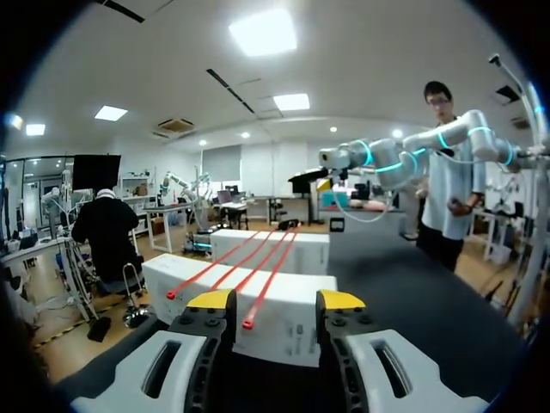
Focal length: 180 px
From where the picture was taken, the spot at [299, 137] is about 5.0 metres away.
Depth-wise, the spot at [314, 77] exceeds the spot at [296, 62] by 0.4 metres.
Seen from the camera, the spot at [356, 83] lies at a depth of 2.1 metres.
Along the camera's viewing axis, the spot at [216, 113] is 3.2 metres out.
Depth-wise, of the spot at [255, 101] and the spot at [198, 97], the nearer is the spot at [198, 97].
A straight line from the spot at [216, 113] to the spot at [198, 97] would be 0.8 metres long.
